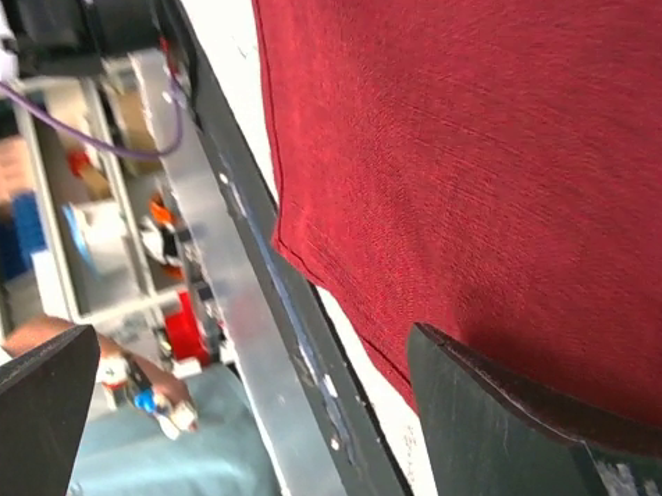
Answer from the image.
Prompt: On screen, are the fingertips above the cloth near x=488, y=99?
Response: No.

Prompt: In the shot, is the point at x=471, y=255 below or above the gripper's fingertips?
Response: In the shot, the point at x=471, y=255 is above the gripper's fingertips.

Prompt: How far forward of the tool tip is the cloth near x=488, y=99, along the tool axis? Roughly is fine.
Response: 3 cm or so.

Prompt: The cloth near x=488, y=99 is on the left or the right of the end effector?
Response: Should be right.

